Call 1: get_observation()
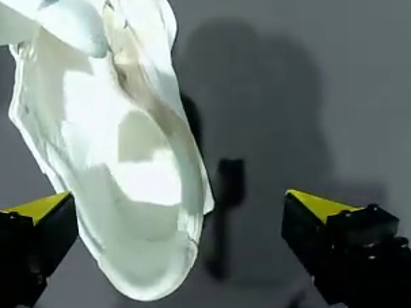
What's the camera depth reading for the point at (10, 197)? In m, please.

0.236 m

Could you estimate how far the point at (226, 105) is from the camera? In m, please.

0.236 m

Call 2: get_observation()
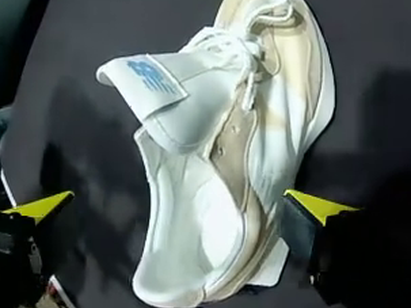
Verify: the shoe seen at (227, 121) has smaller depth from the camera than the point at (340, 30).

Yes

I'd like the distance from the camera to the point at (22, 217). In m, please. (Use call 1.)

0.071 m

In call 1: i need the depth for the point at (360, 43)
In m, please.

0.236 m

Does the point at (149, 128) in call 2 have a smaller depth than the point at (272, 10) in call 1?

Yes

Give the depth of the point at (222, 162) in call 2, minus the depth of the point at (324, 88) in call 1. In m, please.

-0.077 m

